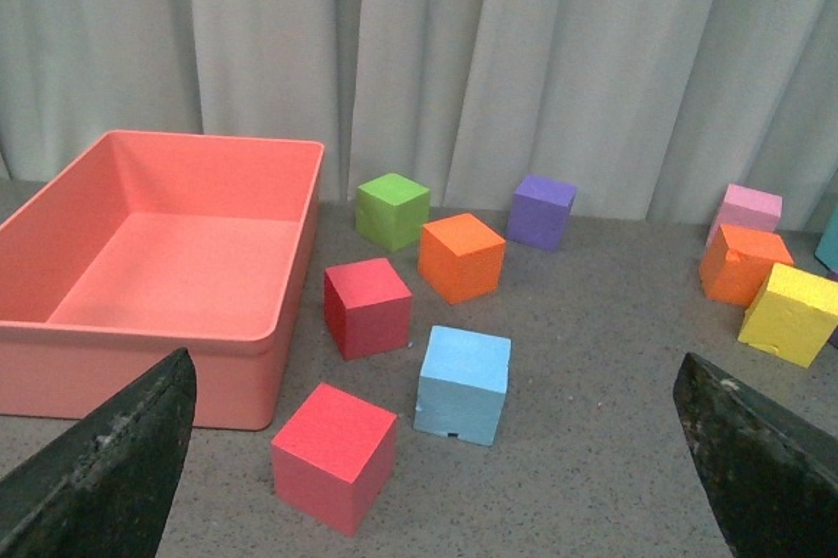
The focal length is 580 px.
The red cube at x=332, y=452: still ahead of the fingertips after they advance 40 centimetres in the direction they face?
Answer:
No.
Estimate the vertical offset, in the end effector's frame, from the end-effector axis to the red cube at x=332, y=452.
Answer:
20.7 centimetres down.
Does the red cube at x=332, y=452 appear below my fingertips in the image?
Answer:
Yes.
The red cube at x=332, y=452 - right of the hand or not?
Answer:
No.
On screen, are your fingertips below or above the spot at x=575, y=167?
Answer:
Below.
